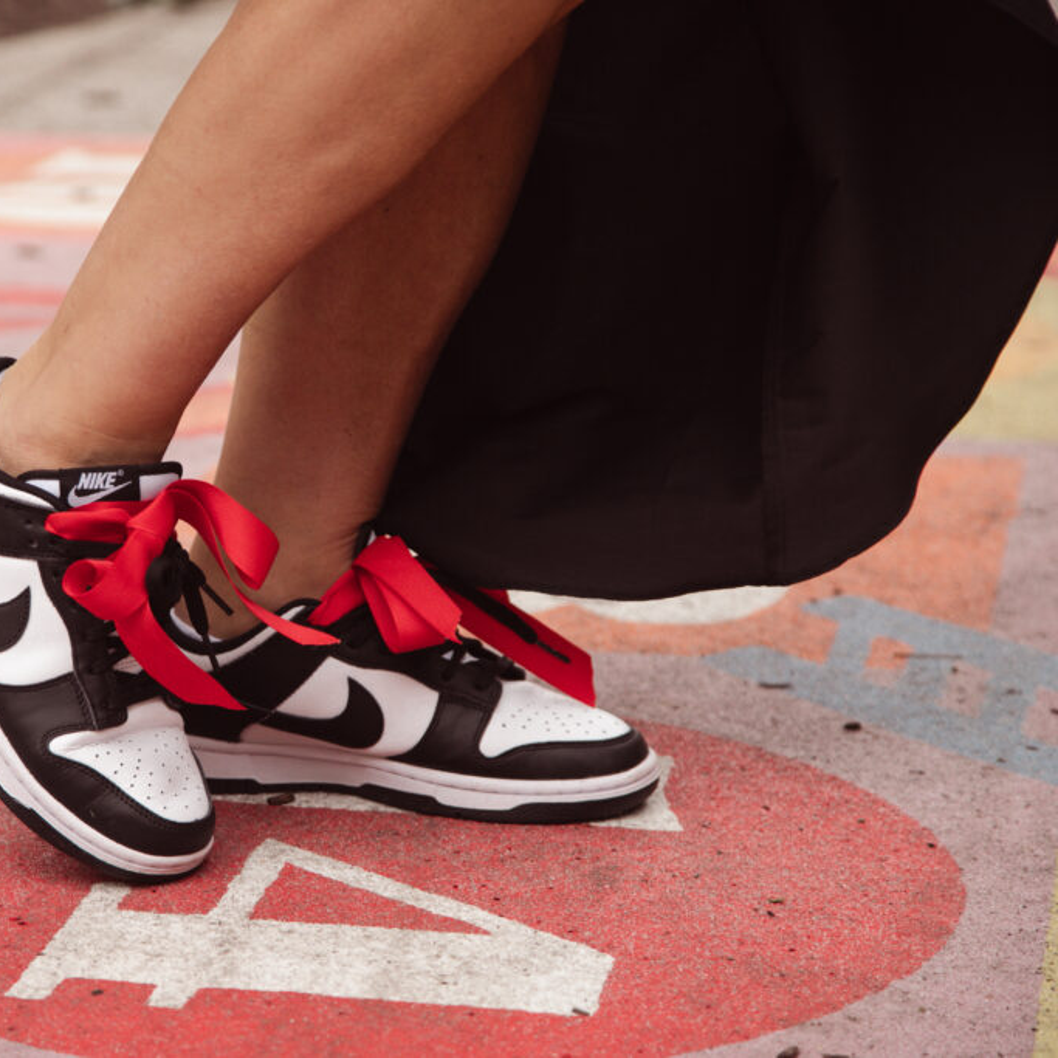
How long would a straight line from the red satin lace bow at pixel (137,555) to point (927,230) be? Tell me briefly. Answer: The straight-line distance between the red satin lace bow at pixel (137,555) and point (927,230) is 41cm.
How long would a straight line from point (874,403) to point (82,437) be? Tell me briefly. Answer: The straight-line distance between point (874,403) and point (82,437) is 38cm.
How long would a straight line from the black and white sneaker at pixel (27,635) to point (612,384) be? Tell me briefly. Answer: The straight-line distance between the black and white sneaker at pixel (27,635) and point (612,384) is 33cm.
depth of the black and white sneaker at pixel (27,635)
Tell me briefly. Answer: The black and white sneaker at pixel (27,635) appears at a camera distance of 122cm.
